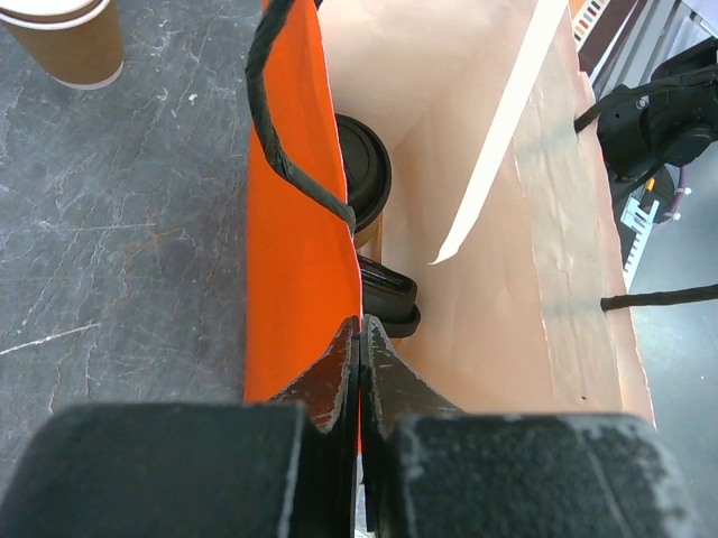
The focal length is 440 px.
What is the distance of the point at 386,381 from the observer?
0.092 m

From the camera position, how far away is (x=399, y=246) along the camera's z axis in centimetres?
35.2

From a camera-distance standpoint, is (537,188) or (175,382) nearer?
(537,188)

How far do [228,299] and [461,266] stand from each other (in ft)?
0.652

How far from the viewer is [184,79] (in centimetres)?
39.4

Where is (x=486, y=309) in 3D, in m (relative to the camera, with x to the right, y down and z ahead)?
(0.071, 0.023, 0.258)

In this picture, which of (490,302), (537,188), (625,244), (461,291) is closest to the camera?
(537,188)

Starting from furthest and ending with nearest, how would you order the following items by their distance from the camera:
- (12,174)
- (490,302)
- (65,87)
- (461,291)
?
(65,87) > (12,174) > (461,291) > (490,302)

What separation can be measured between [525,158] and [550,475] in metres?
0.216

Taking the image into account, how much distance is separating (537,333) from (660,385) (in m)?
0.358

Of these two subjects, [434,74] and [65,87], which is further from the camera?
[65,87]

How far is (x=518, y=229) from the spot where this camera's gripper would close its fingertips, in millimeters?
125

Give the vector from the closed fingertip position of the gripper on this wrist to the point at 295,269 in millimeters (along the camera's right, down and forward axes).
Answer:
(-30, -19, 51)

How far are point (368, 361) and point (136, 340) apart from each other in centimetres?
30.0

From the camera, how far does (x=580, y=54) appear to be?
0.542 meters

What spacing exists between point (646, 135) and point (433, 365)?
0.340m

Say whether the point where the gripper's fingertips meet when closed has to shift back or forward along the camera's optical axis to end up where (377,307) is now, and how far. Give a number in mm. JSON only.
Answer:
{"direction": "forward", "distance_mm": 123}

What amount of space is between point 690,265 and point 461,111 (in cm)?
42.5

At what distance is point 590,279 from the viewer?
19.9 centimetres

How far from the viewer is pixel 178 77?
0.393m

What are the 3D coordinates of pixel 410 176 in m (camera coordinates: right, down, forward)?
(0.035, -0.074, 0.344)

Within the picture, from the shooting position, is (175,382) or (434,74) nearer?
(434,74)

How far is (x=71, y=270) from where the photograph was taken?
33.9 centimetres

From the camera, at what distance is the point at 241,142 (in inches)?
15.66

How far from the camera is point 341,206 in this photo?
0.145 meters

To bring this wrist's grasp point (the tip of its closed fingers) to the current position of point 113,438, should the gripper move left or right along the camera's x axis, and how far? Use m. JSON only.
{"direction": "left", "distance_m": 0.017}

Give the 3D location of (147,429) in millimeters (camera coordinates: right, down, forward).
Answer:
(-17, 12, 33)
